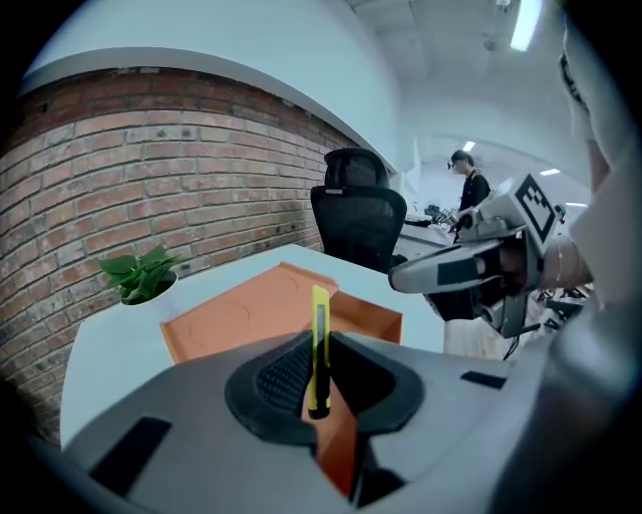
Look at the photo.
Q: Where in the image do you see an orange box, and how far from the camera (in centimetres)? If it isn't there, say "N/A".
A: (263, 314), 19 centimeters
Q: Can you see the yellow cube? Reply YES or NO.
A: NO
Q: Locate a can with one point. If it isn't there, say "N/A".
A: N/A
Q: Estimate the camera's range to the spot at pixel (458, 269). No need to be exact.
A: 10 centimeters
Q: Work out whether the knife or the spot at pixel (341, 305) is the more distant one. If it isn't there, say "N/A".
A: the spot at pixel (341, 305)
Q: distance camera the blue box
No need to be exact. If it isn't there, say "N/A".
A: N/A
